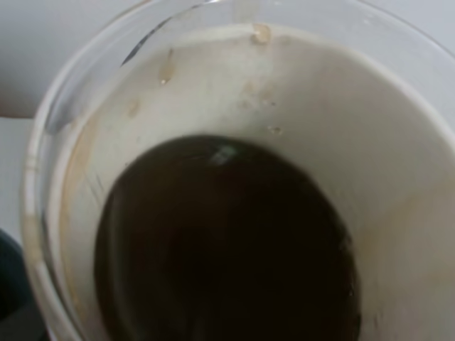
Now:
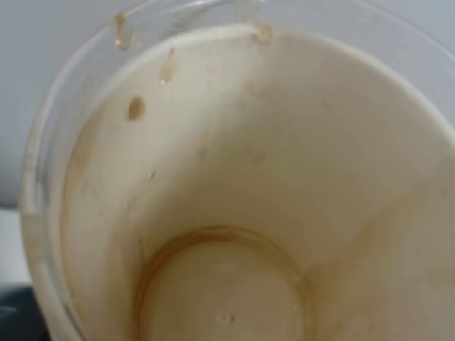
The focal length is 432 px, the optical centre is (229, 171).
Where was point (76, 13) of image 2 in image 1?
out of view
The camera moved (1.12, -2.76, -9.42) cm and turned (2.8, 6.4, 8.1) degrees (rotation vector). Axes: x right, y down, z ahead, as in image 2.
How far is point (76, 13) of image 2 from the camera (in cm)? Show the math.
Same point in image 1: out of view, so can't triangulate
Depth by eye ≈ 26.0 cm
